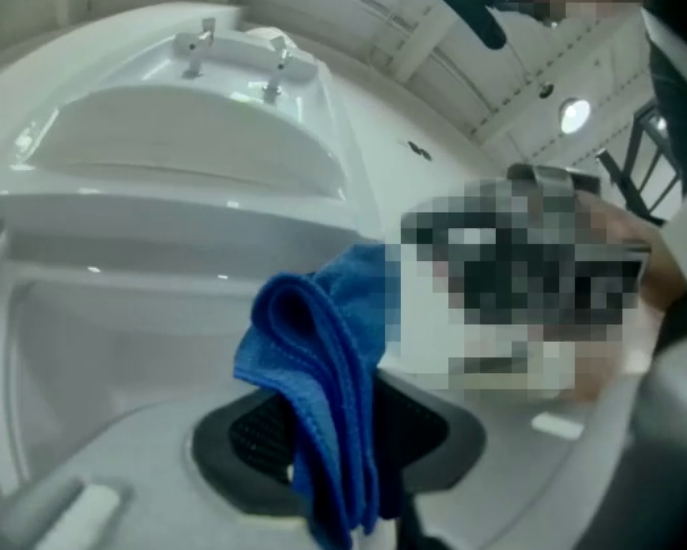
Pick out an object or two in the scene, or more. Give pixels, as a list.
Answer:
- cabinet [115, 331]

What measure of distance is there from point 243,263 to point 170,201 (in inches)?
2.51

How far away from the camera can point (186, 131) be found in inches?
3.01

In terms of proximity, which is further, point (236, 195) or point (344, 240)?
point (344, 240)

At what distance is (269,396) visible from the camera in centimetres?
6.6

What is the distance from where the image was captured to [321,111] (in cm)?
21.2

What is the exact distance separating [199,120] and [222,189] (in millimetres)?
44

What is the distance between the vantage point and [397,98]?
1467 mm

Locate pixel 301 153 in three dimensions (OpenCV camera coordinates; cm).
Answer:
(-2.7, -8.1, 11.8)

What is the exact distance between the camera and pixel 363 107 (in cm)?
100.9

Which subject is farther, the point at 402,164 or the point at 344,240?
the point at 402,164

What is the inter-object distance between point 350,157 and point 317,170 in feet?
0.243

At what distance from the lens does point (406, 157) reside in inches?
38.93

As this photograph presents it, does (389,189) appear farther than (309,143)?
Yes

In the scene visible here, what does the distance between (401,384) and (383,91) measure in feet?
6.947

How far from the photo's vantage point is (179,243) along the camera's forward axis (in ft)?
0.332

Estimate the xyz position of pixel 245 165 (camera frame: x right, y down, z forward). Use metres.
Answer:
(-0.058, -0.066, 0.101)

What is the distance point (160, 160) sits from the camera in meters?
0.074
